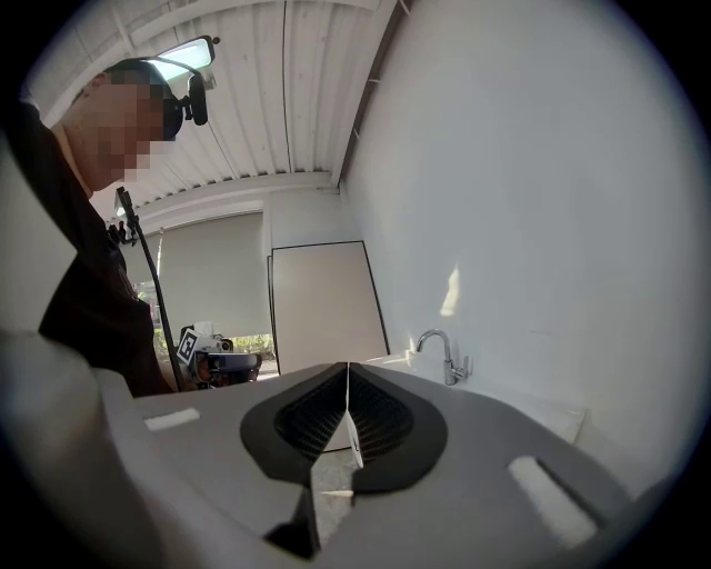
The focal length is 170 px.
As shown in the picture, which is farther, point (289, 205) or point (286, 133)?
point (289, 205)

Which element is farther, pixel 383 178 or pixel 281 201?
pixel 281 201

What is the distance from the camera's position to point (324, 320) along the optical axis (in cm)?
138.5

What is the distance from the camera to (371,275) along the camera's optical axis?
1.585 m

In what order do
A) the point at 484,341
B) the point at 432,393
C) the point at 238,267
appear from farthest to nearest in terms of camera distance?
the point at 238,267
the point at 484,341
the point at 432,393

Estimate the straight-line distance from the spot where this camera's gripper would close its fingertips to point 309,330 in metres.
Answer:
1.326

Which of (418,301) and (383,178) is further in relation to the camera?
(383,178)

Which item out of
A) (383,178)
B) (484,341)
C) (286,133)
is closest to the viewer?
(484,341)

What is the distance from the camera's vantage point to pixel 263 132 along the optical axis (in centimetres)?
126.5

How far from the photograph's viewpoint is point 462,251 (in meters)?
0.584

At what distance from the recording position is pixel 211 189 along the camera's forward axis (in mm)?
1698

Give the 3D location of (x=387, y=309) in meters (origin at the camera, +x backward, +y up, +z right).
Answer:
(-1.351, -0.242, 0.303)

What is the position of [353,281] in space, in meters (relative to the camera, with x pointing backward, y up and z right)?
(-1.536, -0.014, 0.031)

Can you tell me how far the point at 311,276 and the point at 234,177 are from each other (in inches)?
70.62

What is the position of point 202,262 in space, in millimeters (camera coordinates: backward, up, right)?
(-1827, 235, -1993)

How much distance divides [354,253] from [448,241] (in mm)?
1059

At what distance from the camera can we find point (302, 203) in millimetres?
2054

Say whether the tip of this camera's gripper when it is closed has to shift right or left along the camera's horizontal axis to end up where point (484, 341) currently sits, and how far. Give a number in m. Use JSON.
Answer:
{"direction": "right", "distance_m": 0.508}

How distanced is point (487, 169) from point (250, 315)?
7.855ft

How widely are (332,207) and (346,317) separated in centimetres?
148.7

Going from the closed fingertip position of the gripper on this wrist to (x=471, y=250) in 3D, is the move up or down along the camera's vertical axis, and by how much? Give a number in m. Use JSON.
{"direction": "up", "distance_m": 0.163}

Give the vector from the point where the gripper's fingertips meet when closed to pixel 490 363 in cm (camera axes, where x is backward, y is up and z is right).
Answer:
(-36.7, -25.6, 52.3)

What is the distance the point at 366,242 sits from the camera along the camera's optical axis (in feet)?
5.354

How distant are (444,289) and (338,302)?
36.65 inches

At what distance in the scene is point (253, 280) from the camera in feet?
6.433

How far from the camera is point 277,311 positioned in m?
1.342

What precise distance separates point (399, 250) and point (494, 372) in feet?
2.742
